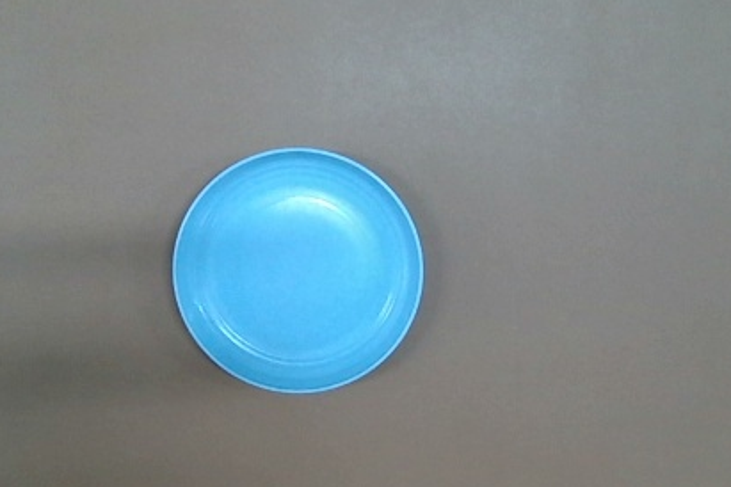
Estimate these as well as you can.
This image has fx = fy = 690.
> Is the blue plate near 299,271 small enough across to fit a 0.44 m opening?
yes
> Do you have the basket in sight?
no
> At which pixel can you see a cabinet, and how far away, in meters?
no cabinet visible
